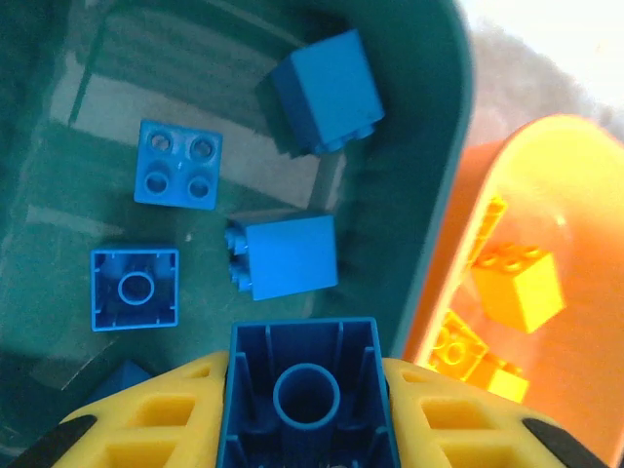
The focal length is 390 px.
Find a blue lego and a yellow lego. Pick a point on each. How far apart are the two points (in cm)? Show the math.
Blue lego: at (306, 392), depth ~ 8.9 cm
Yellow lego: at (517, 280), depth ~ 21.1 cm
Gap in the image plane ~ 11.8 cm
Depth gap = 21.1 - 8.9 = 12.2 cm
Total distance = sqrt(gap in the image plane**2 + depth gap**2) = sqrt(11.8**2 + 12.2**2) = 17.0 cm
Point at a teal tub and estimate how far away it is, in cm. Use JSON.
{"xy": [92, 67], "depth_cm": 15.4}
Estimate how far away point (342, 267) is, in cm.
19.1
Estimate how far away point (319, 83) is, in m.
0.16
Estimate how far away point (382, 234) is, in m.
0.17
